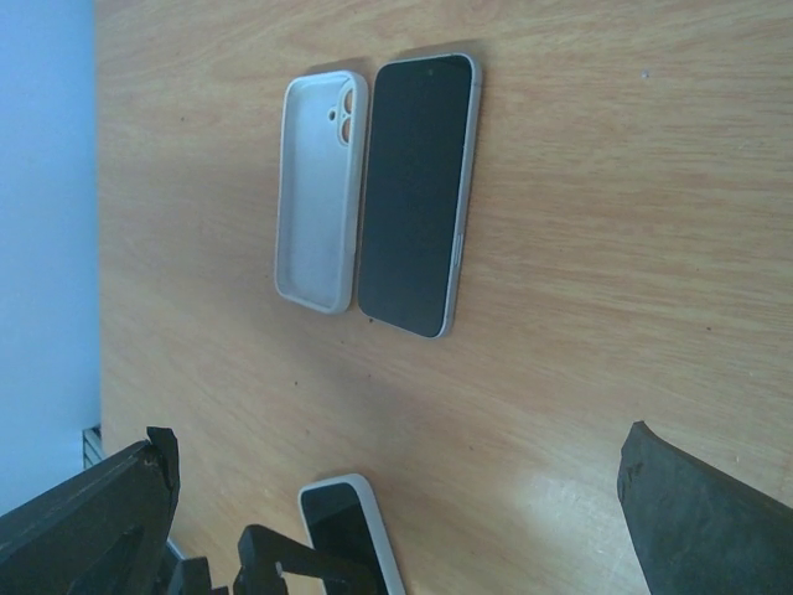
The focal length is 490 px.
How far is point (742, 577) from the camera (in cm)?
6.3
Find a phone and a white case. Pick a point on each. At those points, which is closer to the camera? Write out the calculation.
Phone: at (425, 98), depth ~ 25.4 cm
White case: at (320, 166), depth ~ 32.5 cm
Depths: 25.4 < 32.5
Closer to the camera: phone
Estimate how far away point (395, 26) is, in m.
0.276
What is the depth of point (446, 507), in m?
0.277
